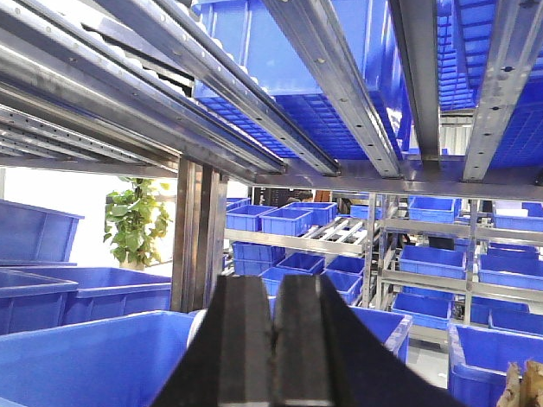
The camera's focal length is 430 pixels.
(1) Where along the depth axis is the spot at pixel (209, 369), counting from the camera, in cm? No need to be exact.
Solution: Approximately 8 centimetres.
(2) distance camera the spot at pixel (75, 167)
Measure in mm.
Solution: Approximately 1333 millimetres.
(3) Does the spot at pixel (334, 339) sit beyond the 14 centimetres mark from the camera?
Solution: Nope.
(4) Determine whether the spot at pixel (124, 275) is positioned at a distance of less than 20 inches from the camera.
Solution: Nope.
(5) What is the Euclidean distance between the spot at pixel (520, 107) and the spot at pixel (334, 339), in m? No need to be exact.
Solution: Approximately 0.60 metres.
